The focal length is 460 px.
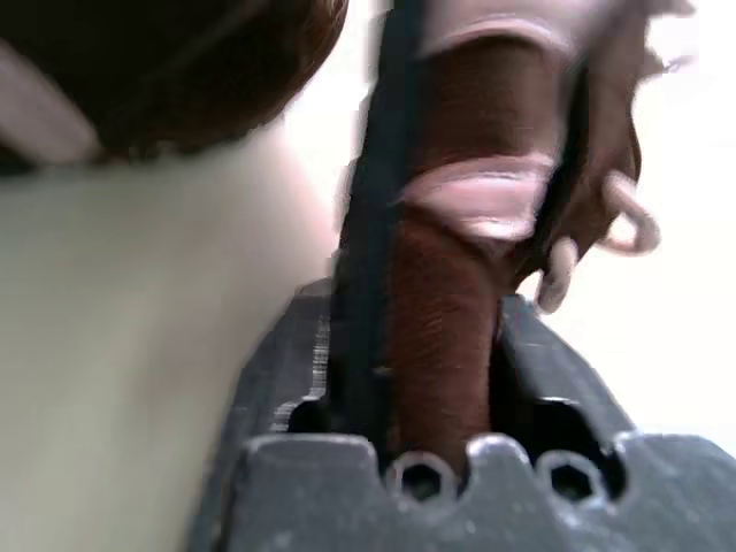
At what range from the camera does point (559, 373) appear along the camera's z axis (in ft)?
0.20

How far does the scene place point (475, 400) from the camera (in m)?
0.06

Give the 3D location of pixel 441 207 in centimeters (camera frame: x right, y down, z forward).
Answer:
(1.1, -0.9, 6.3)

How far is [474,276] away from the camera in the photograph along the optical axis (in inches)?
2.49

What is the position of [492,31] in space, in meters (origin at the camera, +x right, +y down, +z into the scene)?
(0.019, -0.035, 0.064)

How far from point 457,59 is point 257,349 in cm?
5.2

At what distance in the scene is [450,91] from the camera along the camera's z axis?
0.214 feet

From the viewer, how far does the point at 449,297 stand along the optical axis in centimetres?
6.2

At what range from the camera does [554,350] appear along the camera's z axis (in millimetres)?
67

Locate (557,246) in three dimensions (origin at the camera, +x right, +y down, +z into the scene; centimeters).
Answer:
(3.6, -0.5, 8.4)

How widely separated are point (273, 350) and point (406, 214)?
2.8 cm

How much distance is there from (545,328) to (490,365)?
11 millimetres

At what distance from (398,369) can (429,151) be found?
0.102 ft

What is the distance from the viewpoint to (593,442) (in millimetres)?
57

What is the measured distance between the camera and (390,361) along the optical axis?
61 mm

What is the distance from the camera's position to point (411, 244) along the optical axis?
63 mm

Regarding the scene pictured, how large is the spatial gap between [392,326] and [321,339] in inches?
0.48
